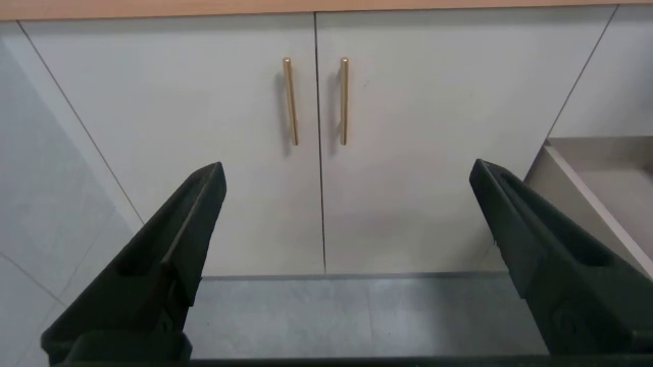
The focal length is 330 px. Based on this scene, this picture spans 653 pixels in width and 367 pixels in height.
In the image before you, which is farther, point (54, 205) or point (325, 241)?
point (325, 241)

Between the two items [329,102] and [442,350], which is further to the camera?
[442,350]

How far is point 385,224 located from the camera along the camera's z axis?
2.423 ft

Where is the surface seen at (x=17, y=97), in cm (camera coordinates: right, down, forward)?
(-45.8, -13.6, 49.7)

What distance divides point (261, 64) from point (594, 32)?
0.467 meters

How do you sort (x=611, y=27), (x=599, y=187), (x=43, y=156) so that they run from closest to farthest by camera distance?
(x=611, y=27)
(x=43, y=156)
(x=599, y=187)

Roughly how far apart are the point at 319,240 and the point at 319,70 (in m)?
0.412

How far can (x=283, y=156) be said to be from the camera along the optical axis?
1.973 ft

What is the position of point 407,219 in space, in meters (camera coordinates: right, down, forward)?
(0.185, 0.070, 0.728)

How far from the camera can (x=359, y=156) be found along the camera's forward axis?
23.70 inches

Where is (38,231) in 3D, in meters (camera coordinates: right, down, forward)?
(-0.456, 0.071, 0.529)

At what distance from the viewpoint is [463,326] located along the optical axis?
34.59 inches

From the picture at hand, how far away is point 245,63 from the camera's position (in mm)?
482

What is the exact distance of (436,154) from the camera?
0.600 metres

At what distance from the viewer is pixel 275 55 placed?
473mm

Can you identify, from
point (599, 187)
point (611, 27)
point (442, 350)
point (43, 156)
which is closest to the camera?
point (611, 27)

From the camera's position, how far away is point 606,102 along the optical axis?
532 mm

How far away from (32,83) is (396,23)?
21.94 inches

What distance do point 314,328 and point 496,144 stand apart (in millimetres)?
634

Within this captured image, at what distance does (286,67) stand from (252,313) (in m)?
0.697

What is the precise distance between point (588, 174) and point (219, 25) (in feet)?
2.376

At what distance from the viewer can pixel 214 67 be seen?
1.595 ft

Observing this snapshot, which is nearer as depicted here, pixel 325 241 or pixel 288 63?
pixel 288 63
